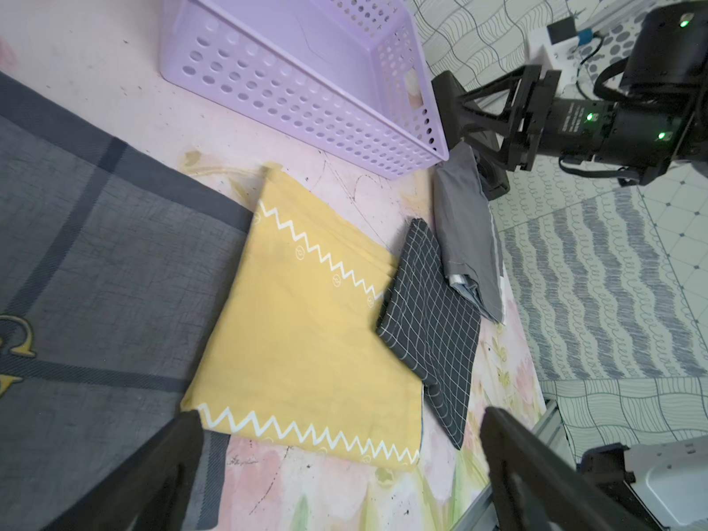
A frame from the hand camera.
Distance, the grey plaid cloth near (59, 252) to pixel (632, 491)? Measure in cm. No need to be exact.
Between the grey plaid cloth near (59, 252) and pixel (632, 491), the distance is 57 cm.
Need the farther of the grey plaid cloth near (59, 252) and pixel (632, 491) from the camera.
Of the grey plaid cloth near (59, 252) and pixel (632, 491), the more distant from the viewpoint is pixel (632, 491).
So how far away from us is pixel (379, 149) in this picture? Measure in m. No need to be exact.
The range from the camera to pixel (379, 149) is 0.36 m.
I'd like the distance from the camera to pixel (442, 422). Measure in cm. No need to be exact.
The depth of pixel (442, 422) is 37 cm.
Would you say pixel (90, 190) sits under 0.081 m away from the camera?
no
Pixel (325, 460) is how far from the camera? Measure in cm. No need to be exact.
Looking through the camera, pixel (325, 460) is about 25 cm away.
